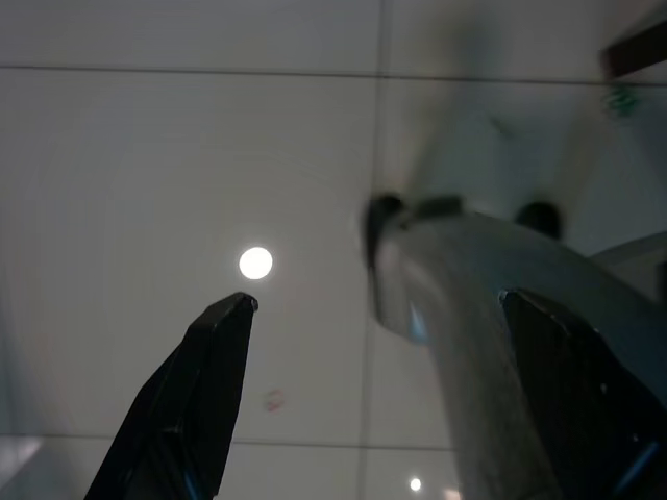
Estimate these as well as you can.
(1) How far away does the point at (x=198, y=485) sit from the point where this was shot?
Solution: The point at (x=198, y=485) is at a depth of 75 mm.
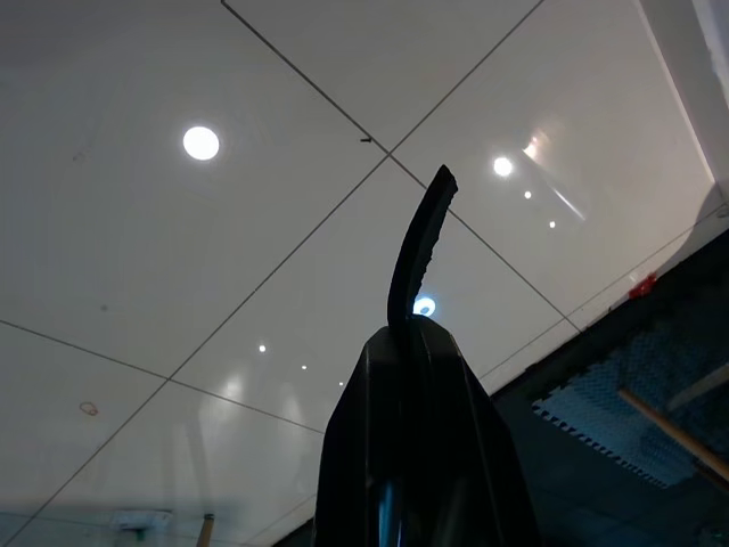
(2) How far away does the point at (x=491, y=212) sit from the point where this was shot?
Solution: The point at (x=491, y=212) is at a depth of 872 mm.
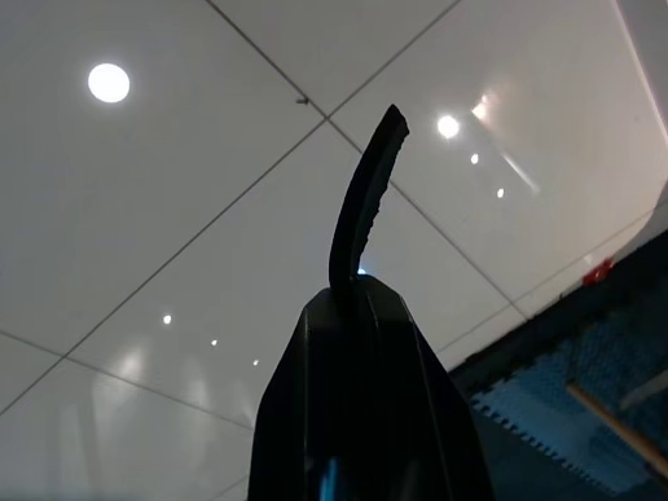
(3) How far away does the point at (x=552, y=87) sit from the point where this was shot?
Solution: The point at (x=552, y=87) is at a depth of 854 mm.
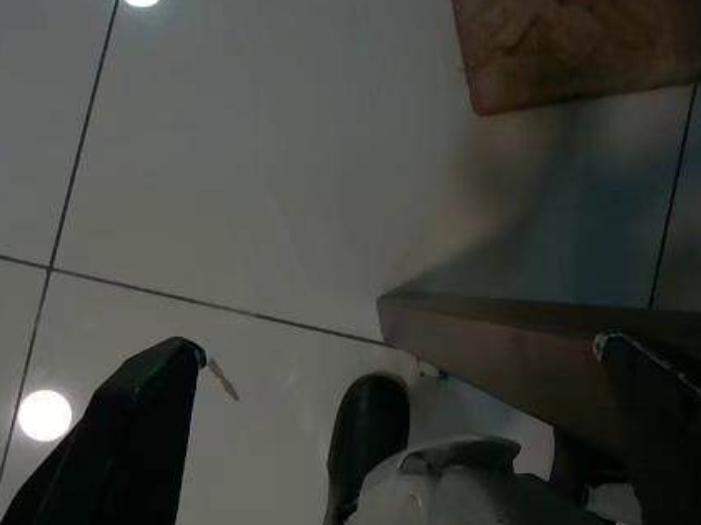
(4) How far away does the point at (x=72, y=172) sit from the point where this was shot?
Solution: The point at (x=72, y=172) is at a depth of 618 mm.
